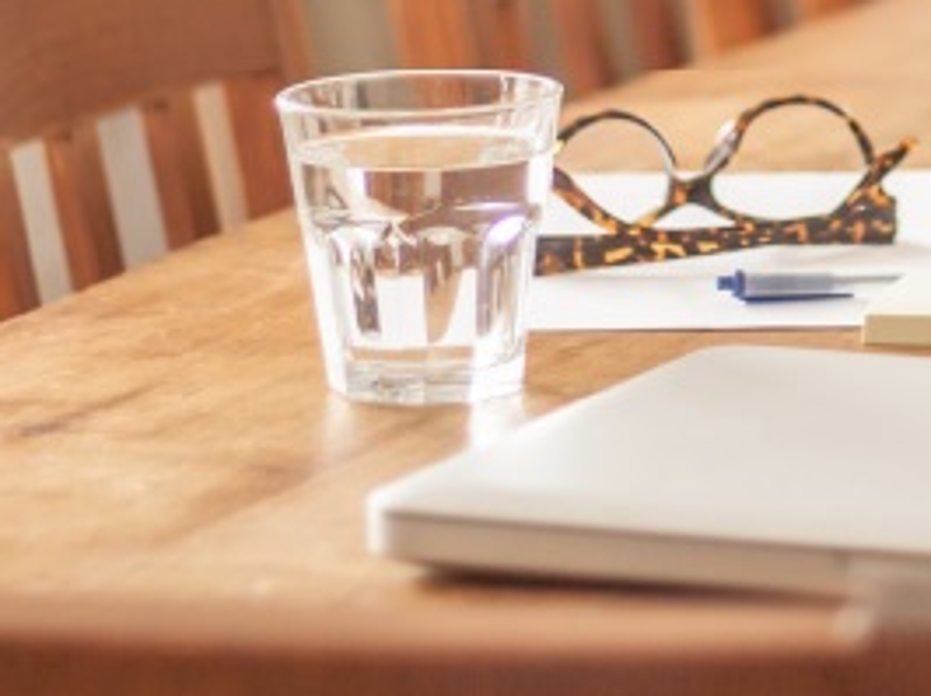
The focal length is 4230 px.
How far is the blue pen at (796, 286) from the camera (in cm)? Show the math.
Edges: (717, 280), (895, 283)
True span across the line of sight: about 6.8 cm
Span in the image = sqrt((895 - 717)^2 + (283 - 280)^2) = 178 px
Depth = focal length * true span / span in the image = 4230 * 6.8 / 178 = 161.6 cm
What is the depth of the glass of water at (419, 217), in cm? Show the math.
Edges: (419, 70), (419, 407)
True span across the line of sight: about 11.8 cm
Span in the image = 407 - 70 = 337 px
Depth = focal length * true span / span in the image = 4230 * 11.8 / 337 = 148.1 cm
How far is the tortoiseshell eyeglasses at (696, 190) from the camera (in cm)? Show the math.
Edges: (551, 190), (905, 162)
True span across the line of sight: about 14.8 cm
Span in the image = sqrt((905 - 551)^2 + (190 - 162)^2) = 355 px
Depth = focal length * true span / span in the image = 4230 * 14.8 / 355 = 176.3 cm
